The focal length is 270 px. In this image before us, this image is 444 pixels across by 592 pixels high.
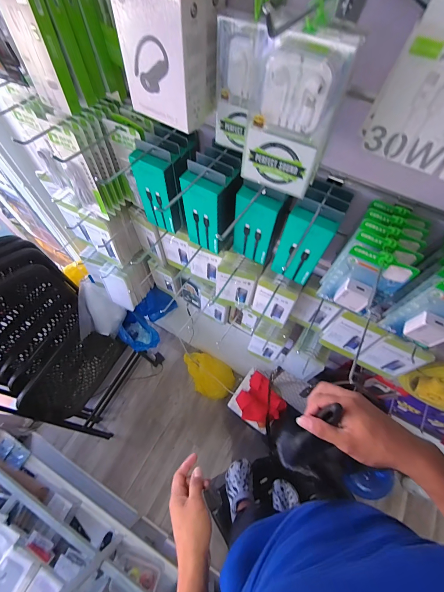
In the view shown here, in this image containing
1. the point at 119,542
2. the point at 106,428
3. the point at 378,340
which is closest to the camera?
the point at 378,340

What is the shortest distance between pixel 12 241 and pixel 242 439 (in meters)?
1.520

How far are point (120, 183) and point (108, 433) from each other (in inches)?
58.50

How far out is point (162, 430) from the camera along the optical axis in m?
1.661

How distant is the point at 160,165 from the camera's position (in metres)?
0.438

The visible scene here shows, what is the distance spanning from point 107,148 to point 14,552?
1.077m

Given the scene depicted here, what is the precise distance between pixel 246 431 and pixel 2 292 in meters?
1.429

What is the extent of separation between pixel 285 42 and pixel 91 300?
42.77 inches

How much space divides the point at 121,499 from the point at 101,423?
1.358ft

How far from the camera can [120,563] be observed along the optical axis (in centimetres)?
110.1

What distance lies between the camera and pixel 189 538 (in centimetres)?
40.8

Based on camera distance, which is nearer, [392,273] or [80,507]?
[392,273]

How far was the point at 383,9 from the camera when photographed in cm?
25.2

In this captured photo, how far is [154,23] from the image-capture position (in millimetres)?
280

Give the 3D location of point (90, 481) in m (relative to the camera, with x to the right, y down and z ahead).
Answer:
(-0.700, 0.991, 1.464)

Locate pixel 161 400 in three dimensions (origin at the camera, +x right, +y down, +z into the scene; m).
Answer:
(-0.379, 0.658, 1.717)

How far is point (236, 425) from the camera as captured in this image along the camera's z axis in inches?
65.49

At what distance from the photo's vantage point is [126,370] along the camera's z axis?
158.0 cm

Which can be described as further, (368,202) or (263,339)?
(263,339)

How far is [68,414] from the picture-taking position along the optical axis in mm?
1321

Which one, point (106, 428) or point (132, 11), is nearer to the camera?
point (132, 11)

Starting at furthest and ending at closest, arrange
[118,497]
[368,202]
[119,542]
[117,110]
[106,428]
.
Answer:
[106,428] > [118,497] > [119,542] > [117,110] > [368,202]

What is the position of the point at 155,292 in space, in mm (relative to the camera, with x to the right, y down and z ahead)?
(-282, -15, 1165)
